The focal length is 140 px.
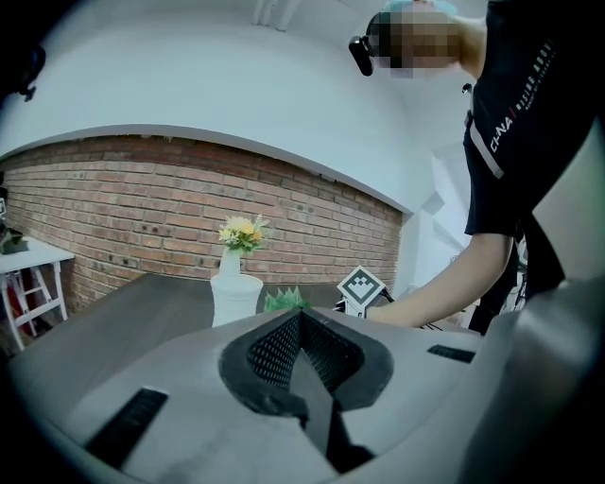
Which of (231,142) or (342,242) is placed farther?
(342,242)

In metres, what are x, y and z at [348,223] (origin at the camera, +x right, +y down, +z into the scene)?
(0.332, -0.118, 0.987)

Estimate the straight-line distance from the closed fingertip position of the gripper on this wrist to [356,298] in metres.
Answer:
0.162

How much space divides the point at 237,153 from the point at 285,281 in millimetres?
752

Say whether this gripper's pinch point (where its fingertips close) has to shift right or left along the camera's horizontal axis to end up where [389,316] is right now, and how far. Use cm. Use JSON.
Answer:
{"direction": "right", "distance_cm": 15.1}

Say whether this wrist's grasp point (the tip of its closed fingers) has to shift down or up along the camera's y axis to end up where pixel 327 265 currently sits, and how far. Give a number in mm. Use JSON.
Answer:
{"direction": "down", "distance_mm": 112}

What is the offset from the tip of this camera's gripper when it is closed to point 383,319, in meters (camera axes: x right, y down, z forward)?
(0.136, 0.088, 0.103)

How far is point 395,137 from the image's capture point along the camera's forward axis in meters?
1.025

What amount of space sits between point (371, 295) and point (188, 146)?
0.962 m

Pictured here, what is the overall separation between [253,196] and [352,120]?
85.7 centimetres

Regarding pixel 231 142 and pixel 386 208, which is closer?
pixel 231 142

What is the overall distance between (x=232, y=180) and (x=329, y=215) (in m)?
0.611

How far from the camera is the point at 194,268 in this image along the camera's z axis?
1.954 ft

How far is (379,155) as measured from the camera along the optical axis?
914 mm

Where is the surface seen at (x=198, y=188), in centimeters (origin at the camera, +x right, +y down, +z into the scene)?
(-50.8, -25.3, 58.8)

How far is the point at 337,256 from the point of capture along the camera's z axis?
0.954 meters

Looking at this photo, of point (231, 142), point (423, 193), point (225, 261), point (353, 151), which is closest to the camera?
point (225, 261)

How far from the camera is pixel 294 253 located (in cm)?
81.9

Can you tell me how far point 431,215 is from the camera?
1.248m

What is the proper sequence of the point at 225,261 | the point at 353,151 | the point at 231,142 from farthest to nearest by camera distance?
the point at 353,151
the point at 231,142
the point at 225,261

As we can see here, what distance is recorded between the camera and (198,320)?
31.9cm

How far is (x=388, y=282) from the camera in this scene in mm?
1248

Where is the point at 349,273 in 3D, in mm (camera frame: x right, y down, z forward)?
(351, 249, 1010)

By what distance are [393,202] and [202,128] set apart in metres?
1.352

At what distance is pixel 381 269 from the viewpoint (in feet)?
3.887

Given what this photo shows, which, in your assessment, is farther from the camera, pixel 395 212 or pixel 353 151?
pixel 395 212

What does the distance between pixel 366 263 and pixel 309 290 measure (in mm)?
594
